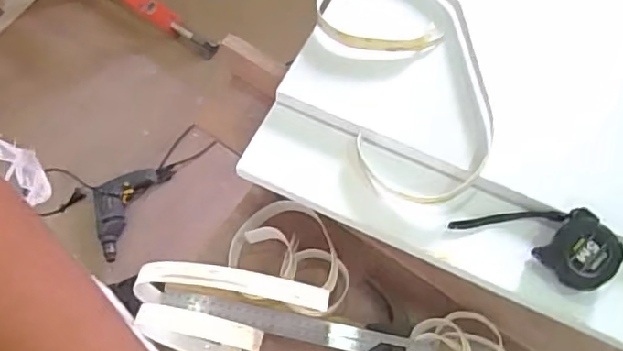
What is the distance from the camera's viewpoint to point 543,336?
25.17 inches

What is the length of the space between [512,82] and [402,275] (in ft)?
1.06

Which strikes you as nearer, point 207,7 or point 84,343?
point 84,343

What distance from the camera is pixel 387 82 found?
0.65 m

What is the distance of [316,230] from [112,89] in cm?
118.6

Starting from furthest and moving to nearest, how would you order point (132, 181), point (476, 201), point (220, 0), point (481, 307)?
point (220, 0)
point (132, 181)
point (481, 307)
point (476, 201)

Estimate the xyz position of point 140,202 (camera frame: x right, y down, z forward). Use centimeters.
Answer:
(-44.8, 7.2, 153.0)

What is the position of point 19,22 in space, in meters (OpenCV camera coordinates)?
(-0.877, -0.460, 1.756)

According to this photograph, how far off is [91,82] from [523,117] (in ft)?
4.40

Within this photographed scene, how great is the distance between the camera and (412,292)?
2.198 feet

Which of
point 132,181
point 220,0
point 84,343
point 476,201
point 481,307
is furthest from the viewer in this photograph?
point 220,0

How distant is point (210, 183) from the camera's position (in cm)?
153.3

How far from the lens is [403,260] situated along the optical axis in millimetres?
673

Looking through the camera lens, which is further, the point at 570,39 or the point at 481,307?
the point at 570,39

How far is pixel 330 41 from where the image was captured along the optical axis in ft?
2.17

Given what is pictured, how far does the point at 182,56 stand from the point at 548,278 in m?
1.34

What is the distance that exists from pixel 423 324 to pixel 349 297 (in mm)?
87

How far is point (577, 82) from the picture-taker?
74.1 cm

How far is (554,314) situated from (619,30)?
375 mm

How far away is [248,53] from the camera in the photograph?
0.71 m

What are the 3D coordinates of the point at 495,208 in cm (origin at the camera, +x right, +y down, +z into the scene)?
(19.2, 3.4, 59.4)

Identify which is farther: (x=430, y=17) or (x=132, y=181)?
(x=132, y=181)

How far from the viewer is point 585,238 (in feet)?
1.79
